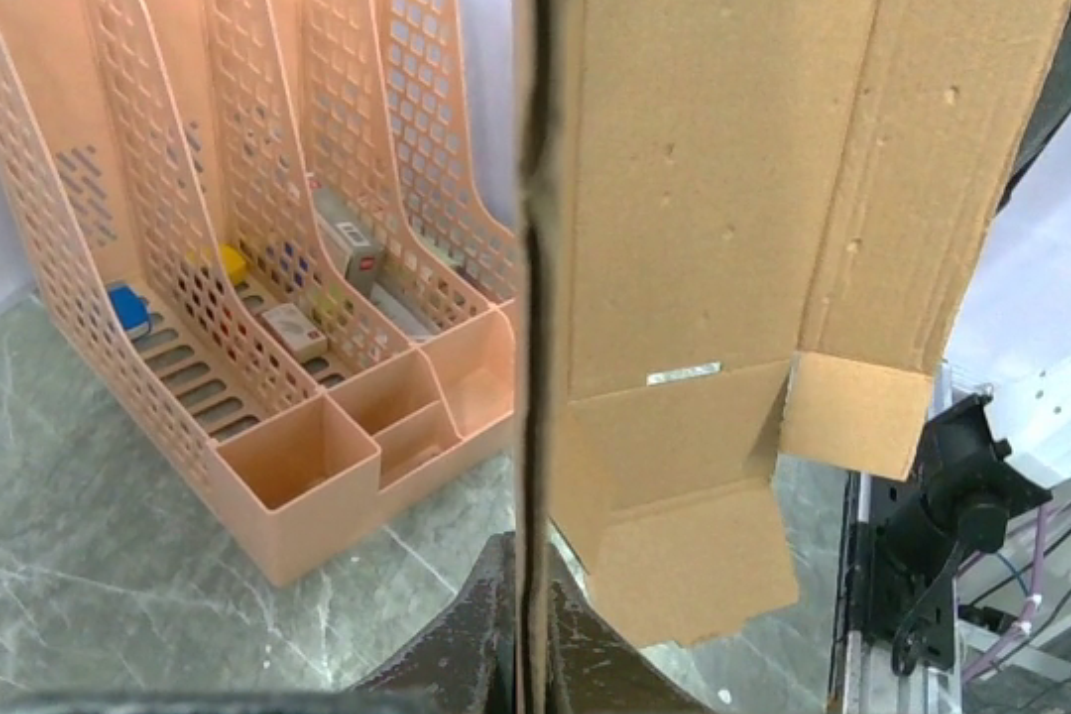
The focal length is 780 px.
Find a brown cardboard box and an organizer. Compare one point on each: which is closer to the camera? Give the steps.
Brown cardboard box: pixel (762, 187), depth ≈ 23.1 cm
Organizer: pixel (167, 118), depth ≈ 49.2 cm
Depths: 23.1 < 49.2
Closer: brown cardboard box
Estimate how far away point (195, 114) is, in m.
0.600
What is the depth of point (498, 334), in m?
0.615
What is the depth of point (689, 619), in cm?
30.4
